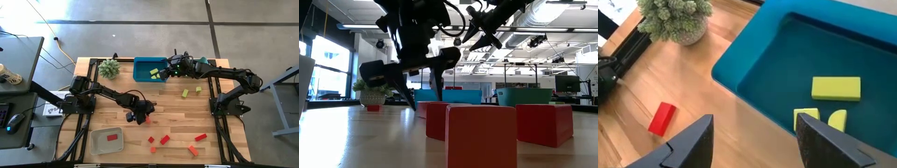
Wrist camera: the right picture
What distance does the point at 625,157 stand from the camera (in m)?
0.416

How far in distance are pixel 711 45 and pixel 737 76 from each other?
11.3cm

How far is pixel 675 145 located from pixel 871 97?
0.976 ft

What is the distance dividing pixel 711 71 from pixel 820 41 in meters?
0.181

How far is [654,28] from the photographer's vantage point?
1.316 feet

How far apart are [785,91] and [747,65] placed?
0.268ft

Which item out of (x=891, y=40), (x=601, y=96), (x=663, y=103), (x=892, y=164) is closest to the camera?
(x=892, y=164)

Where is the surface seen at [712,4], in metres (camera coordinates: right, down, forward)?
(-0.080, -0.182, 0.510)

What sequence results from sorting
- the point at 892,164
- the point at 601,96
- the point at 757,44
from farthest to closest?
the point at 601,96 > the point at 757,44 > the point at 892,164

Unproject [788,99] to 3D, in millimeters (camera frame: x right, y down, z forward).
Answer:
(62, 23, 345)

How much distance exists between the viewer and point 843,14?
0.323 metres

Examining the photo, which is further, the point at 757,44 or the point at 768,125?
the point at 757,44

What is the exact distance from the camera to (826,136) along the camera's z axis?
8.1 cm

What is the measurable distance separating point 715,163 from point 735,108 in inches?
3.60

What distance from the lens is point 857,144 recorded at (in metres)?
0.075

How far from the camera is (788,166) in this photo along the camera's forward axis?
30.4 cm

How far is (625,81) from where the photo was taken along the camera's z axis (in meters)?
0.515

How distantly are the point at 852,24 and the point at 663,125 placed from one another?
35.0cm

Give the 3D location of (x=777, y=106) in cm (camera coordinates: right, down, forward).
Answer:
(4.6, 3.5, 34.6)

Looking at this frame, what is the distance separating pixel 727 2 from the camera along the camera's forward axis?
1.620 feet

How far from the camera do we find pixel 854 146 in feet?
0.242

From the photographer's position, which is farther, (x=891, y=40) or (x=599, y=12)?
(x=599, y=12)

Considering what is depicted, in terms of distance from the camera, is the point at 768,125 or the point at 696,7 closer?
the point at 768,125
